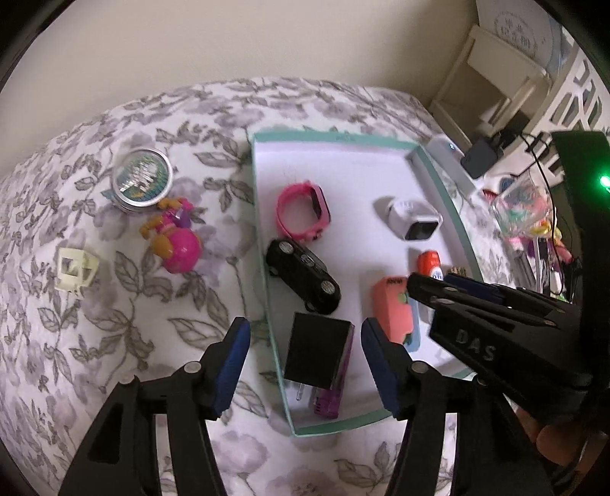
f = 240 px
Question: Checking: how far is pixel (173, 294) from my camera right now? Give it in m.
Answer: I'd estimate 0.185m.

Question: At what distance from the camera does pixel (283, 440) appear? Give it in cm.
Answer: The camera is 15.2cm from pixel (283, 440).

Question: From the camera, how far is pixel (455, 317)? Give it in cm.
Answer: It's 7.5cm away.

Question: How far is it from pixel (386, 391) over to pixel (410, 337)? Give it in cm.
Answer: Around 12.0cm.

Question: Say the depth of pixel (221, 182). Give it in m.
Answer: I'd say 0.236m.

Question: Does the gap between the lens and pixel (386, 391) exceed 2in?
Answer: Yes.

